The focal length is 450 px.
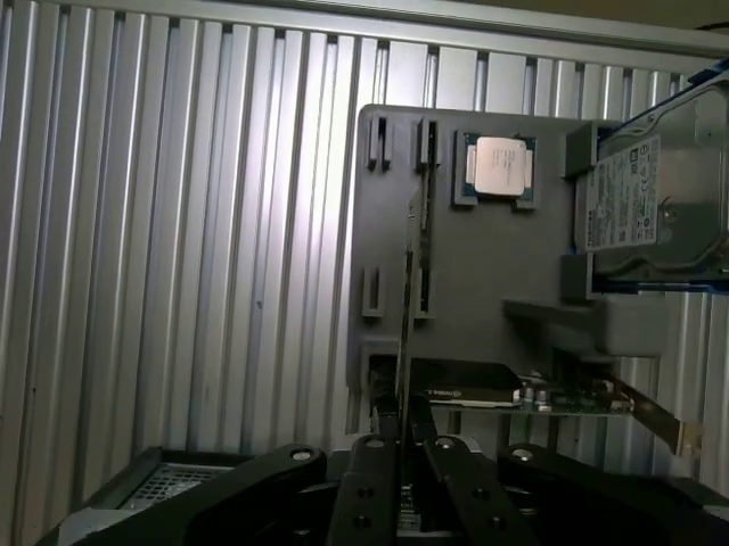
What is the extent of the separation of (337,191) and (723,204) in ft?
0.76

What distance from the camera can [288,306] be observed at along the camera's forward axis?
337 mm

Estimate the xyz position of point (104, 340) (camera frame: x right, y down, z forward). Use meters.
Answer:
(-0.191, 0.046, 0.328)

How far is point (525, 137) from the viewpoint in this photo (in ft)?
1.09

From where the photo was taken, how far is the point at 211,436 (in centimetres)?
33.1

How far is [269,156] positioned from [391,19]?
0.475 feet

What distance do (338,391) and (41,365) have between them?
21.9 cm

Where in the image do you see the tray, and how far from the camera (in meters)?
(490, 274), 0.339 meters

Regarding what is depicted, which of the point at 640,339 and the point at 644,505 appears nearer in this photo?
the point at 644,505

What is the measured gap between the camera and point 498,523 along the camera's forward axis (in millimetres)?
75

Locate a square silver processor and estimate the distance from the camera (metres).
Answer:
(501, 167), 0.327 metres

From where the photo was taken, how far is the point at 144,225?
33.2 centimetres

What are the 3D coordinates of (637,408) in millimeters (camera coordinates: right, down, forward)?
(161, 77, 262)

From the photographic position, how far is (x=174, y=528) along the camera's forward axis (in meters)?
0.07

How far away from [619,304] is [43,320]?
374 mm

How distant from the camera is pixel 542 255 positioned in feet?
1.12

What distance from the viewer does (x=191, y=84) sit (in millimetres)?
337

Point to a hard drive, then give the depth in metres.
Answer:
(655, 193), 0.249 metres

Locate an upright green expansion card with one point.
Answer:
(407, 307)

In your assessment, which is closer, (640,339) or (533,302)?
(640,339)

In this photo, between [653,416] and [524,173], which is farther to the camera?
[524,173]
